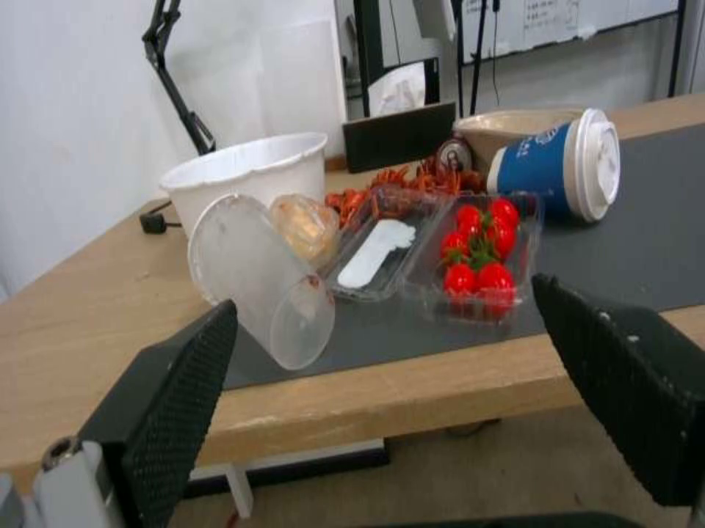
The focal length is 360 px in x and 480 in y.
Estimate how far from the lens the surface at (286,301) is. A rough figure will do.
About 0.25 metres.
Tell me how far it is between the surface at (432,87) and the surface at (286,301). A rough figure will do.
About 2.53 metres apart.
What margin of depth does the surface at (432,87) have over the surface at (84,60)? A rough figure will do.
About 1.75 metres.
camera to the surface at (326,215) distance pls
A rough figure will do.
The surface at (326,215) sits about 0.38 metres away.
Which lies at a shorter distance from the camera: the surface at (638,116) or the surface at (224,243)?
Looks like the surface at (224,243).
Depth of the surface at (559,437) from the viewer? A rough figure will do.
Looks like 1.08 metres.
